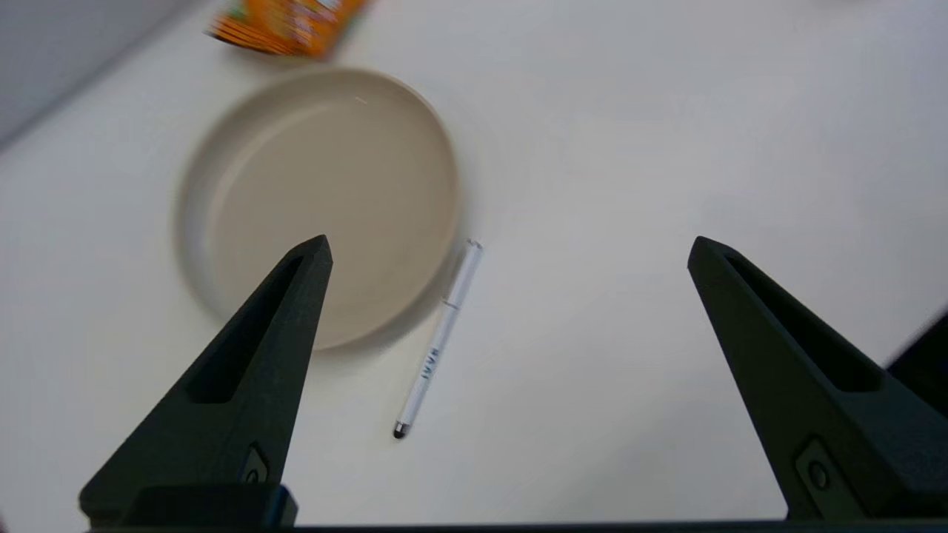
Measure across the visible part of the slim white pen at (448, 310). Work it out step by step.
Real span ≈ 14.0 cm
Opposite edges: (398, 438), (476, 241)
Span in the image = √((476 - 398)² + (438 - 241)²) = 212 px
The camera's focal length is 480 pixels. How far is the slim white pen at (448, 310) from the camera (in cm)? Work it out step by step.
Distance from the camera = focal length · real span / span in the image = 480 · 14.0 / 212 = 31.7 cm
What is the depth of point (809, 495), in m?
0.079
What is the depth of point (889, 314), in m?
0.291
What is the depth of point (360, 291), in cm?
33.0
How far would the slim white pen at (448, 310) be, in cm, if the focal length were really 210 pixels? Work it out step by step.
Distance from the camera = focal length · real span / span in the image = 210 · 14.0 / 212 = 13.9 cm
